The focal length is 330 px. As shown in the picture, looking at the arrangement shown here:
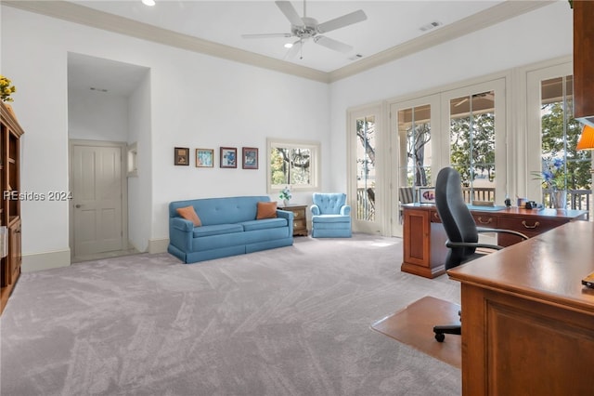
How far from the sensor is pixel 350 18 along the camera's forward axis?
376 cm

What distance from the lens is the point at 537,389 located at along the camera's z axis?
1002 millimetres

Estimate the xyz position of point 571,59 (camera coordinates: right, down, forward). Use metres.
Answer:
(3.38, -1.70, 4.03)

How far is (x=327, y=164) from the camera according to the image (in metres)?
7.43

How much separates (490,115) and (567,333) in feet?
15.7

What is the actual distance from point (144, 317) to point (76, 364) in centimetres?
70

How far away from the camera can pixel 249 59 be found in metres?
6.11

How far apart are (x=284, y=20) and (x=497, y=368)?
5062 mm

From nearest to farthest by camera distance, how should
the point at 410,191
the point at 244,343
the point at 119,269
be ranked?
the point at 244,343 → the point at 119,269 → the point at 410,191

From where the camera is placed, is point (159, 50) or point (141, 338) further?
point (159, 50)

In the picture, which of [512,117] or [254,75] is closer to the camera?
[512,117]

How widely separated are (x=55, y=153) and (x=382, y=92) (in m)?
5.45

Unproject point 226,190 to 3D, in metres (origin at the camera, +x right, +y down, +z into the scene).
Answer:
(-1.27, -0.14, 5.93)

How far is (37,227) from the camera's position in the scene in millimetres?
4203

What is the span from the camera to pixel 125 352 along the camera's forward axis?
2.12 meters

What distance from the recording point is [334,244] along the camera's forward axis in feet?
18.5

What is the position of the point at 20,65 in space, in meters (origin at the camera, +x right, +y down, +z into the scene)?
(-3.45, -1.65, 4.07)

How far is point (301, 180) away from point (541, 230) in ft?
15.9

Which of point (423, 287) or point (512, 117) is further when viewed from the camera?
point (512, 117)

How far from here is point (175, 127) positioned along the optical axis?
5.34m

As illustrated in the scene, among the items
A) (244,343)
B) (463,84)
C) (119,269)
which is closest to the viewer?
(244,343)

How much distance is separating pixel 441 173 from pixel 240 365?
6.00 ft

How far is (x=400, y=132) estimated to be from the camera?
6.09 m
